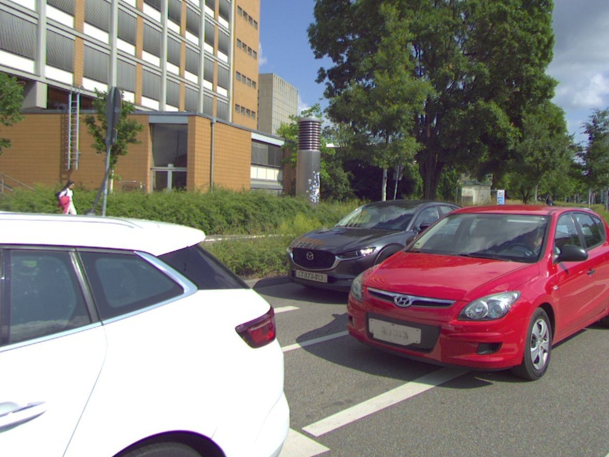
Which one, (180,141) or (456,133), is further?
(456,133)

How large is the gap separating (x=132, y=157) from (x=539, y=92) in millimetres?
23719

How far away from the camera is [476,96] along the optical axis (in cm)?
3097

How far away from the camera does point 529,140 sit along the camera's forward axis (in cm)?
2057

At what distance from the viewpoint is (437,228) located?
610cm

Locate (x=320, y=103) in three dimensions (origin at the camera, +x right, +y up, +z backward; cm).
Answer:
(75, 570, -2376)

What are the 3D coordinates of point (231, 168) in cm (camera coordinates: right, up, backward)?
(-407, 319, -2780)

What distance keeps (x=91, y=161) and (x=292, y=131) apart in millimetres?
10368

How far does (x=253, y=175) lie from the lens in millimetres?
31257

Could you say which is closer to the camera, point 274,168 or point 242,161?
point 242,161

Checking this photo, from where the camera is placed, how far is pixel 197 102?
4861 centimetres

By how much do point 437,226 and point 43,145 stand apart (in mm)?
25038

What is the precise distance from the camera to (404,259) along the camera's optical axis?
5.19 meters

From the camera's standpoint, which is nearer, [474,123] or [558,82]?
[474,123]

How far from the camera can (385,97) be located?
42.6 feet

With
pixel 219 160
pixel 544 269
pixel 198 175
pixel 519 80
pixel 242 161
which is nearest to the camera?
pixel 544 269

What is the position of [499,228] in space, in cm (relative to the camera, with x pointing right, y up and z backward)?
(262, 1, -698)

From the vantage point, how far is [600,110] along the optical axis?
1206 inches

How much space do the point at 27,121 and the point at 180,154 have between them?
803cm

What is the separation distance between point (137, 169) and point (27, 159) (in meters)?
6.33

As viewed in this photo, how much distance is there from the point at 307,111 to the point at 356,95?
11675 mm

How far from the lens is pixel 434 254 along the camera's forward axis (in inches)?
203

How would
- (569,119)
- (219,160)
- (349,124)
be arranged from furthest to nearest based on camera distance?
(569,119), (219,160), (349,124)
